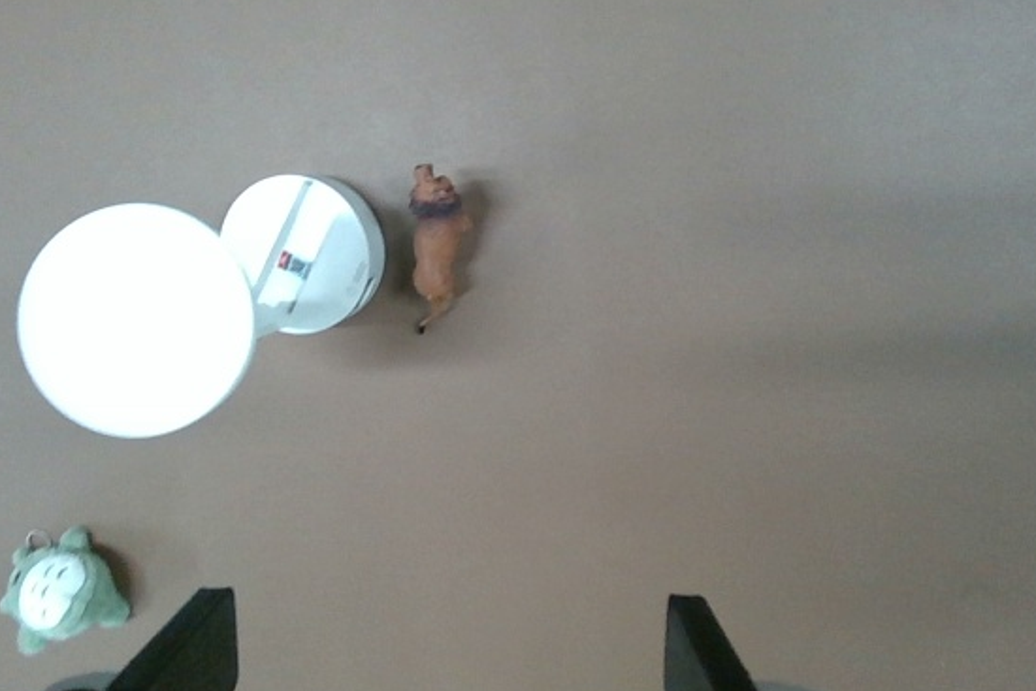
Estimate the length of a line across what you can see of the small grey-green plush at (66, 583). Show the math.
True span: about 10.4 cm
Endpoints: (0, 605), (110, 570)
Span in the image = sqrt((110 - 0)^2 + (605 - 570)^2) = 115 px
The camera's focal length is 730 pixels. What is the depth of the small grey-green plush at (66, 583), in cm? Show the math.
Distance from the camera = focal length * true span / span in the image = 730 * 10.4 / 115 = 66.0 cm
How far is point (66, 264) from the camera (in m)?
0.359
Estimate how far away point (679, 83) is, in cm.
50.1
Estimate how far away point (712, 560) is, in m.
0.581
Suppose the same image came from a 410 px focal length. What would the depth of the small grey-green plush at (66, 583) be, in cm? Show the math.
Distance from the camera = focal length * true span / span in the image = 410 * 10.4 / 115 = 37.1 cm
